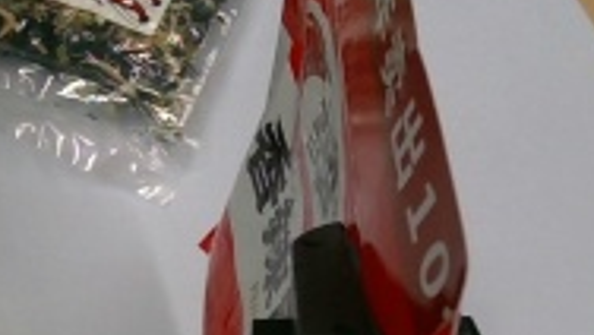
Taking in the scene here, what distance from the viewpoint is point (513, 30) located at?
464 mm

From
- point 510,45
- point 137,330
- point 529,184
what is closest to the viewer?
point 137,330

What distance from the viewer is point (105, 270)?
340 millimetres

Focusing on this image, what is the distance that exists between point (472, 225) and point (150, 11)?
0.717 feet

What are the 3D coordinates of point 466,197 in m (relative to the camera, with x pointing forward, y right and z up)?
(0.394, 0.097, -0.018)

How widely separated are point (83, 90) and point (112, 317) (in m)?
0.123

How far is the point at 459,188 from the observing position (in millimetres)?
397

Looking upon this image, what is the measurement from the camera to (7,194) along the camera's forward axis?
35.2 centimetres

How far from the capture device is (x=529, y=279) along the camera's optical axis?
1.227 ft

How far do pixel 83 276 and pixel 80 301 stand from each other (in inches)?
0.51

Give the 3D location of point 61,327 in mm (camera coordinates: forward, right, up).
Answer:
(322, -112, -76)

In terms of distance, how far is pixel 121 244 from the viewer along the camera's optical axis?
348 millimetres

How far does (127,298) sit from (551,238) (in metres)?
0.236

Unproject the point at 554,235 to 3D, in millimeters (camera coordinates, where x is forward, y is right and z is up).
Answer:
(390, 147, -39)

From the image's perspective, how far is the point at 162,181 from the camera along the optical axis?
0.369 metres

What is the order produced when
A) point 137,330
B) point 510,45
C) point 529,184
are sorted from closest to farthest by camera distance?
point 137,330 → point 529,184 → point 510,45

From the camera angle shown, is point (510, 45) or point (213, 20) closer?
point (213, 20)

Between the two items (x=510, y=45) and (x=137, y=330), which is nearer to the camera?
(x=137, y=330)

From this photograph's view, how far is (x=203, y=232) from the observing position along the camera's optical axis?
35.9 cm

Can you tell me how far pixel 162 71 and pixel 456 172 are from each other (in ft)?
0.579

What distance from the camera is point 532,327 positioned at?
1.181 feet

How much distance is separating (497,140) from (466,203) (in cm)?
5.1
